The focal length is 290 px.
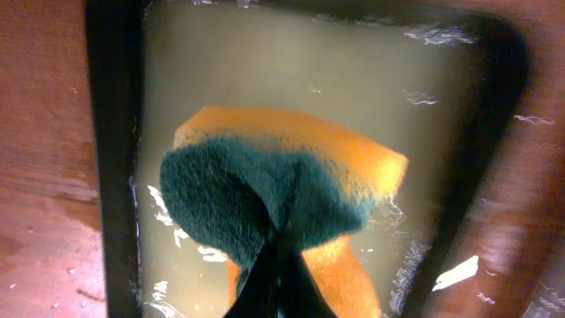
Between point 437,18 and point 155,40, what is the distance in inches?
6.35

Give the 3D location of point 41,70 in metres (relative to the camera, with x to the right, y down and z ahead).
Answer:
(-0.164, -0.061, 0.193)

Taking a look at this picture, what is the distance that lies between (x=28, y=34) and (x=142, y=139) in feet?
0.325

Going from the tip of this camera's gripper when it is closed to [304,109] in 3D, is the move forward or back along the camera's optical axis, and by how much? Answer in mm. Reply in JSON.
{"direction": "forward", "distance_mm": 79}

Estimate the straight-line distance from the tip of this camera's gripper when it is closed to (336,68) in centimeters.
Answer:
11.6

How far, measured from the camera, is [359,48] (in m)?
0.160

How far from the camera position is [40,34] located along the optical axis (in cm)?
18.5

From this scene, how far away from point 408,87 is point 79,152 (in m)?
0.229

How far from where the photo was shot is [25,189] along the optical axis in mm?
225

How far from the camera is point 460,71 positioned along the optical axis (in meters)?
0.160

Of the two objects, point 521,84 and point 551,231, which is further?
point 551,231

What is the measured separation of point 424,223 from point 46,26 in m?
0.280

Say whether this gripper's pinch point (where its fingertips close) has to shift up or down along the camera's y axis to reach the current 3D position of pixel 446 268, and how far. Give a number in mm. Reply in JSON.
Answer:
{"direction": "down", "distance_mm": 44}

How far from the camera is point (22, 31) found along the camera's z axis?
18.6 cm

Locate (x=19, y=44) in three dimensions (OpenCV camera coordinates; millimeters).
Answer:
(-175, -77, 189)

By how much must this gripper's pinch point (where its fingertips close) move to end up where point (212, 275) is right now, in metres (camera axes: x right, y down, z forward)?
(-0.054, 0.056, 0.128)

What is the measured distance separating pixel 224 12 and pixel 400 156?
13.5cm

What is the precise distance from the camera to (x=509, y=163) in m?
0.175

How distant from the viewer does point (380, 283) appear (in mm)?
211

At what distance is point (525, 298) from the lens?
0.662 feet

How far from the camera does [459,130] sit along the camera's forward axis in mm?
170

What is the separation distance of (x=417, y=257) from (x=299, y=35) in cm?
16.7

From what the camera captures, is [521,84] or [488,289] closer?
[521,84]

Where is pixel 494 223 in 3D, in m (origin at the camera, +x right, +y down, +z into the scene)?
(0.140, 0.042, 0.187)
